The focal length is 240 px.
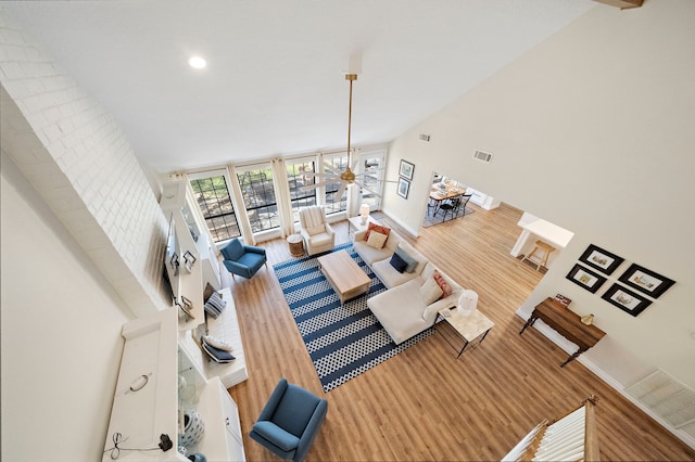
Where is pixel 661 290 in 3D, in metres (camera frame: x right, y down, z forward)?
(3.70, 0.70, 2.82)

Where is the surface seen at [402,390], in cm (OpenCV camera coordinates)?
(78, 229, 342)

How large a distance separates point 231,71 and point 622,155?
14.7 ft

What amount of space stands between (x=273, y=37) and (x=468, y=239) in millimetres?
6291

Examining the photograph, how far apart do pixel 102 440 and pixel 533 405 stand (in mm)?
4576

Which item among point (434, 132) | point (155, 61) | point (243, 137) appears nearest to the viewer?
point (155, 61)

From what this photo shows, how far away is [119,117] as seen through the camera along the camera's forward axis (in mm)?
2748

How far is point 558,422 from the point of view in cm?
231

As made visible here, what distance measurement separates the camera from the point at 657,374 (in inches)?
120

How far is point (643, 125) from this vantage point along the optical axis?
262 centimetres

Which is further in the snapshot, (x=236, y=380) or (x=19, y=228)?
(x=236, y=380)

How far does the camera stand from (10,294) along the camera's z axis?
1104 mm

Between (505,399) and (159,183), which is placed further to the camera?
(159,183)

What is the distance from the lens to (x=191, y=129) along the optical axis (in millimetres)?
3316

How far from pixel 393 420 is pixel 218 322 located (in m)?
3.01

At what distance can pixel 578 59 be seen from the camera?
2885mm

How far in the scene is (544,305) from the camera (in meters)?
3.84

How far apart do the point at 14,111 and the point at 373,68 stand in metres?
2.98

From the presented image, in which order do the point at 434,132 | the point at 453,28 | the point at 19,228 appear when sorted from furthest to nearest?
the point at 434,132 > the point at 453,28 > the point at 19,228

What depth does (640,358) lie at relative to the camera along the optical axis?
3176 millimetres

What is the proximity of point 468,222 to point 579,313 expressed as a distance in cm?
399

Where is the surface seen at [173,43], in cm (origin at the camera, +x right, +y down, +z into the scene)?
(-142, -153, 196)

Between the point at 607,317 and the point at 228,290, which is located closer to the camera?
the point at 607,317
